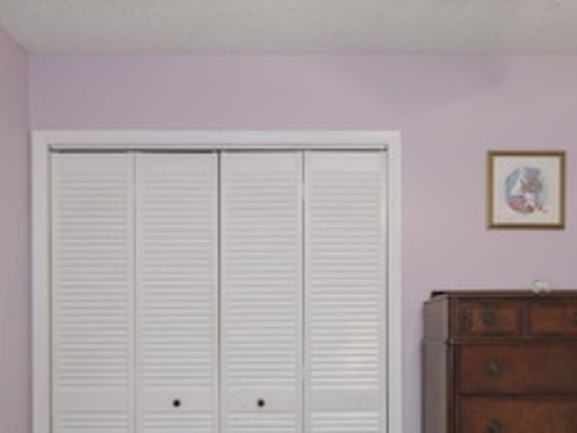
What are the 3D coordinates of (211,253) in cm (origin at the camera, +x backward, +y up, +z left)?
(-346, -18, 34)

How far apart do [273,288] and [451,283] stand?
80 cm

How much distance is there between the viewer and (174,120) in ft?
11.6

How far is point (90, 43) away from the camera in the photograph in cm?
347

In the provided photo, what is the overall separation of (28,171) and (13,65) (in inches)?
17.7

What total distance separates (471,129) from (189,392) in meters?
1.73

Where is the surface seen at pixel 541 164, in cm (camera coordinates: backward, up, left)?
(-343, 22, -113)

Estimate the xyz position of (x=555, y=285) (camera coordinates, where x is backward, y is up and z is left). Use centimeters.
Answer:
(-336, -32, -120)

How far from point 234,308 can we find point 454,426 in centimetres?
121

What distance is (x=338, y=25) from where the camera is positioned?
10.6 ft

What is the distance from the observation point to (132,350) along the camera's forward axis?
11.2 feet

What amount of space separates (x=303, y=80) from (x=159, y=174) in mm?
770

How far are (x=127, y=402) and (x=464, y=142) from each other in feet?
6.26

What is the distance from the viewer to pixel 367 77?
11.6 ft

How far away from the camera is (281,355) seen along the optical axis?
338cm

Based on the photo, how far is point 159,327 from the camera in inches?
135

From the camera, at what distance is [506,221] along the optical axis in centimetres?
341

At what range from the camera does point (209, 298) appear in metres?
3.44
